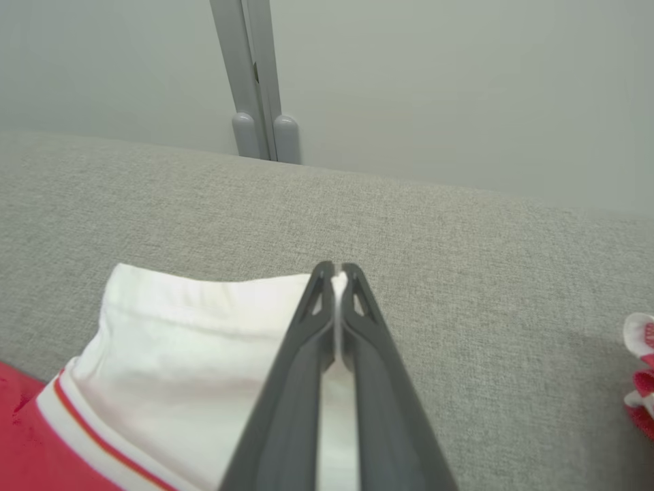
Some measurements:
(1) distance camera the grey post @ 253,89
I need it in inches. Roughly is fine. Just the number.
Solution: 20
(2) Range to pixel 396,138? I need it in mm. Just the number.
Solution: 526
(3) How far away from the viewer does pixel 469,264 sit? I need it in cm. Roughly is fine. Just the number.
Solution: 20
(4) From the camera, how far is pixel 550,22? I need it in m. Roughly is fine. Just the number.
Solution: 0.37
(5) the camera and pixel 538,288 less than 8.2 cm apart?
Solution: no
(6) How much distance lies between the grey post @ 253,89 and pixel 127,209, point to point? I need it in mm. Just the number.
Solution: 355
